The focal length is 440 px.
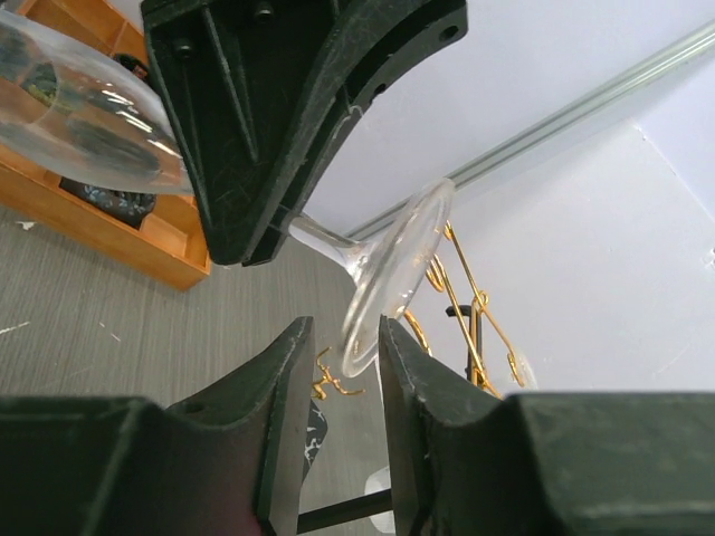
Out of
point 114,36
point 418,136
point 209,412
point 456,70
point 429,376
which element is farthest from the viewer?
point 418,136

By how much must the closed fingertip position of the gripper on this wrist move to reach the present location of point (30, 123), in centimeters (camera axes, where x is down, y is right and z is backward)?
(-7.3, -11.7, -1.1)

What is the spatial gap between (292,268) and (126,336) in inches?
13.63

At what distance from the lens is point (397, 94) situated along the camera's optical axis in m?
0.760

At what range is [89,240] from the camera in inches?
16.94

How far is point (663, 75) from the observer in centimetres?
76.9

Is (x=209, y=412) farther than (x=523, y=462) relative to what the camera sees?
Yes

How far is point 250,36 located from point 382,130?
2.323 feet

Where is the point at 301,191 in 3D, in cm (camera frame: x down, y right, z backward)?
(-3.0, -1.8, -15.9)

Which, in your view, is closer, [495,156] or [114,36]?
[114,36]

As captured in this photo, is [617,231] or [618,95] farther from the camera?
[618,95]

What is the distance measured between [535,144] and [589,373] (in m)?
0.457

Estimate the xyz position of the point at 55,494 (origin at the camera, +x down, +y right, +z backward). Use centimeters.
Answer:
(1.5, -2.0, -3.0)

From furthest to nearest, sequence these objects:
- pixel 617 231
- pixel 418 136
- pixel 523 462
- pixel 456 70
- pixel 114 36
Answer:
pixel 418 136, pixel 456 70, pixel 617 231, pixel 114 36, pixel 523 462

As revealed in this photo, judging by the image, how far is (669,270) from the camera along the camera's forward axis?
2.103 feet

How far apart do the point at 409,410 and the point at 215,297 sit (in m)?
0.517

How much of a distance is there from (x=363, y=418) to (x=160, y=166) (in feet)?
2.081

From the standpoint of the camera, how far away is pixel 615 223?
2.344 feet

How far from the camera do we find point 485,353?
0.750 meters

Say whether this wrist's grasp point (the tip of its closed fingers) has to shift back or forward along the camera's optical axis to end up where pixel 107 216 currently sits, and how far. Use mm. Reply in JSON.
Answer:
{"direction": "forward", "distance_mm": 265}

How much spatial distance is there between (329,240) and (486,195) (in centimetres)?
79.8

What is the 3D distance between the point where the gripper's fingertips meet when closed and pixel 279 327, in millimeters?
508

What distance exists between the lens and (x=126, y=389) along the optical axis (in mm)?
404

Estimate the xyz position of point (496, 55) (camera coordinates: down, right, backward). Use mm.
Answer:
(-366, 244, -731)

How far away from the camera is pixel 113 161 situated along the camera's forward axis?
163 mm

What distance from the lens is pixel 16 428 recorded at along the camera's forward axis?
0.033 metres

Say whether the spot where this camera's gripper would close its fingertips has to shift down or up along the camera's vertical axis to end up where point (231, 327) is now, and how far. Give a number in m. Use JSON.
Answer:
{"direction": "down", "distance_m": 0.052}
